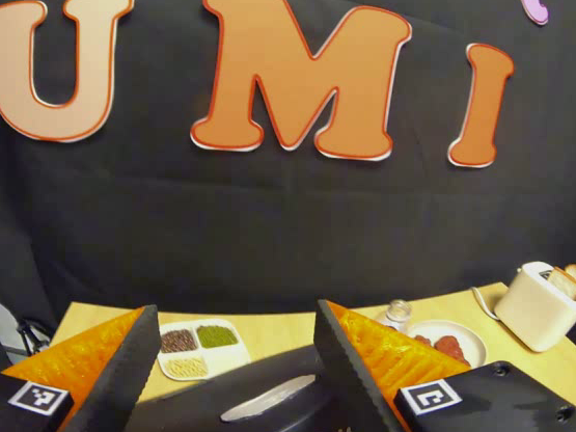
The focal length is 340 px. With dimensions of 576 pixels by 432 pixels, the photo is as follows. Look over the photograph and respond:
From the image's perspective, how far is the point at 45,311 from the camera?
2.628 ft

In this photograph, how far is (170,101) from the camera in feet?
1.547

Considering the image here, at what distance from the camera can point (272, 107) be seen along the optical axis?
505mm

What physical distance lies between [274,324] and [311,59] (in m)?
0.566

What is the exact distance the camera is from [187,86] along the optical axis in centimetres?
46.5

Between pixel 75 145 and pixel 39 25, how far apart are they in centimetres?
26.6

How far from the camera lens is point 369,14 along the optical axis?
0.457 m

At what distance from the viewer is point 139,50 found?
417 millimetres

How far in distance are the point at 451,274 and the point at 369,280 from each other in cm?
26.2

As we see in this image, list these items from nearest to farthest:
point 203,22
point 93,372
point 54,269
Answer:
point 93,372 < point 203,22 < point 54,269

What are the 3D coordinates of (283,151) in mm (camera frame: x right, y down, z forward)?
(-6, -124, 553)

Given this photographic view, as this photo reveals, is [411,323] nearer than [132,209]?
No

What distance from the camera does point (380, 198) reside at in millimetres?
647

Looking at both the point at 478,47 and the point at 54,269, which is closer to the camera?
the point at 478,47

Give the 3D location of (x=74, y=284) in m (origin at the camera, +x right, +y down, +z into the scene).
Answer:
(-0.525, 0.216, 0.698)

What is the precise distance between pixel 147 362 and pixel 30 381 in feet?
0.206

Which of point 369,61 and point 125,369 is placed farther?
point 369,61

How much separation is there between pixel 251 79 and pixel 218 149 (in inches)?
5.53

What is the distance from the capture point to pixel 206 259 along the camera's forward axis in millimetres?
638

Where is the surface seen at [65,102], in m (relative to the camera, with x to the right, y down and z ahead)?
(-0.376, -0.213, 0.441)

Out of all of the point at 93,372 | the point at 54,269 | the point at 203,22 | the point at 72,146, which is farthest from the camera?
the point at 54,269

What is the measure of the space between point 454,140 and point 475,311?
489 mm

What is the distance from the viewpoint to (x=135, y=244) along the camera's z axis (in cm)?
60.2
